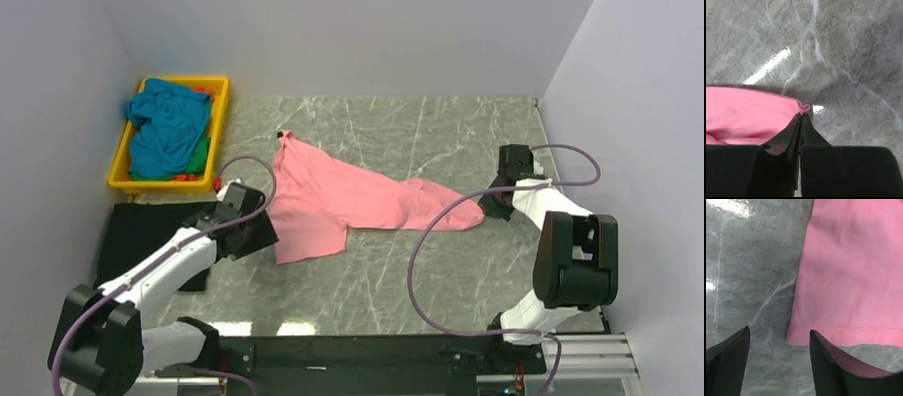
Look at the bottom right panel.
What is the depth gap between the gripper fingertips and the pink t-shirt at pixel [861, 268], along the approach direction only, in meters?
0.08 m
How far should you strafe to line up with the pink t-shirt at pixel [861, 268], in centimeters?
9 cm right
